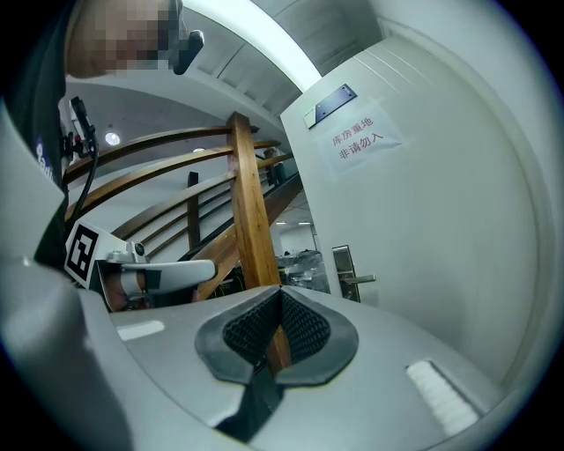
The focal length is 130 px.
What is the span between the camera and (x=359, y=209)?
1.494ft

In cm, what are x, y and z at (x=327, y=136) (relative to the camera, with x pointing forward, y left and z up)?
(52.5, -20.2, 38.7)

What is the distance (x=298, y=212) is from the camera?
335.7 cm

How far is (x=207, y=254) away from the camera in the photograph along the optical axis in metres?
0.631

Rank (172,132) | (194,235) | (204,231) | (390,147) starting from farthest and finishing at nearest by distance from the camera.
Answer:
(204,231)
(194,235)
(172,132)
(390,147)

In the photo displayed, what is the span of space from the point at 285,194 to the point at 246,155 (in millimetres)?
602

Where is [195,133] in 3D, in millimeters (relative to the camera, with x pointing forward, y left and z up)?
(643, 537, 543)

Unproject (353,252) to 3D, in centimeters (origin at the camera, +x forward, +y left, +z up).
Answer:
(46.9, -27.3, -11.8)

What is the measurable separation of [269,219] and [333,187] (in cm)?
62.5

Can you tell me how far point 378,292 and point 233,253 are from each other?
2.405 feet

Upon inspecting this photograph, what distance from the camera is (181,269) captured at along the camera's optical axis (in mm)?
108

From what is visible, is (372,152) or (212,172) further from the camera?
(212,172)

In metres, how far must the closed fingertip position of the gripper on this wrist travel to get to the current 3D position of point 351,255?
0.466

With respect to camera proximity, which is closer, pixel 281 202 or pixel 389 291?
pixel 389 291

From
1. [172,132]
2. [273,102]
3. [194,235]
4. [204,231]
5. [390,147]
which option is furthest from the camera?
[204,231]

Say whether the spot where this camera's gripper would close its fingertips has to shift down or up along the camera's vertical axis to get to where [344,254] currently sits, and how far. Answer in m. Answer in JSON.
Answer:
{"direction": "down", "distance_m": 0.075}

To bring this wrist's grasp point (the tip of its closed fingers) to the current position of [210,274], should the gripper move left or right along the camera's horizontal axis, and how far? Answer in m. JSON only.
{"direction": "left", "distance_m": 0.067}

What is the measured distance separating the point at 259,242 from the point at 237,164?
510 millimetres

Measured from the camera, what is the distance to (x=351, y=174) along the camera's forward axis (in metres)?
0.469

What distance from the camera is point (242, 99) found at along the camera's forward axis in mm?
865

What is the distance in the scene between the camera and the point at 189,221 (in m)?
1.690

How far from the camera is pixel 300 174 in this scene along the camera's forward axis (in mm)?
637

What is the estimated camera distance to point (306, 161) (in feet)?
2.004

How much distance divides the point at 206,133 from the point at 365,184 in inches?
38.04

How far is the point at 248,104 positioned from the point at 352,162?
1072 millimetres

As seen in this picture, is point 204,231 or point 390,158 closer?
point 390,158

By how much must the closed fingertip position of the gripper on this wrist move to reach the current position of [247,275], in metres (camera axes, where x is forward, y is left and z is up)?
(0.610, 0.195, -0.253)
